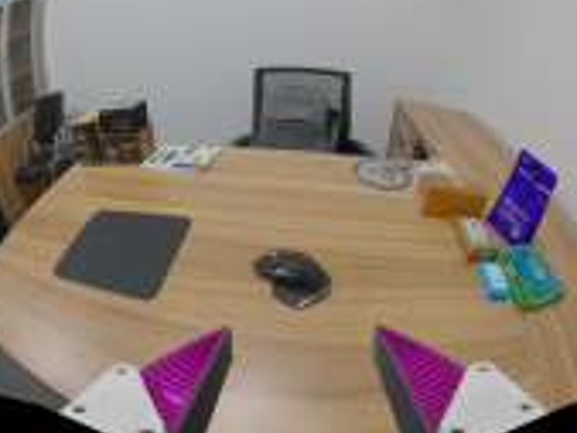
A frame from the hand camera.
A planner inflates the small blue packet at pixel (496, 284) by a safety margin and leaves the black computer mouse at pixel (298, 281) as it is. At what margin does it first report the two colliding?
28.1 cm
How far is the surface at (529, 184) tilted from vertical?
11°
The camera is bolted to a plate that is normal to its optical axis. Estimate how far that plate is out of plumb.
38°
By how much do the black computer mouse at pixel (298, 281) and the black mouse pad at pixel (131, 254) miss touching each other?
14.9 cm
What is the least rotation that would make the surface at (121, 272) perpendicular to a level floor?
90°
